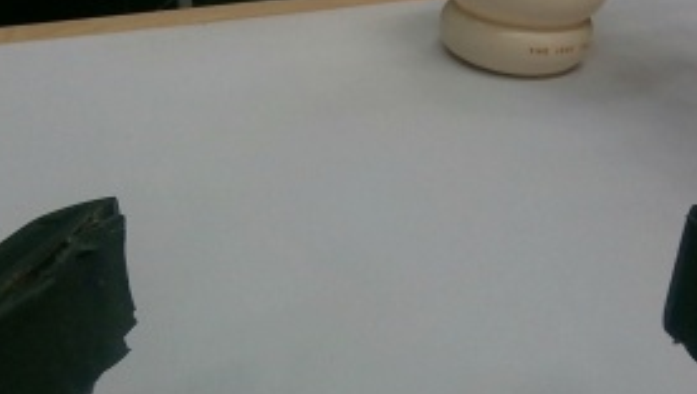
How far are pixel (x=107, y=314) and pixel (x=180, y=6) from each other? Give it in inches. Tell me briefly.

Around 68 inches.

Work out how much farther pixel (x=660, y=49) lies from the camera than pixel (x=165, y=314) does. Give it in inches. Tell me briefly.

Depth difference is 9 inches.

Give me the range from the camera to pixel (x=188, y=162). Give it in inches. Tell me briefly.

10 inches.

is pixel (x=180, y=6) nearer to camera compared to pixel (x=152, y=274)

No.

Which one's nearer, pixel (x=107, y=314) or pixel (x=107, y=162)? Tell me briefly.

Pixel (x=107, y=314) sits closer.

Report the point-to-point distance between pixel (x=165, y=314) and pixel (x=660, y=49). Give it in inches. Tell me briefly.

Roughly 16 inches.

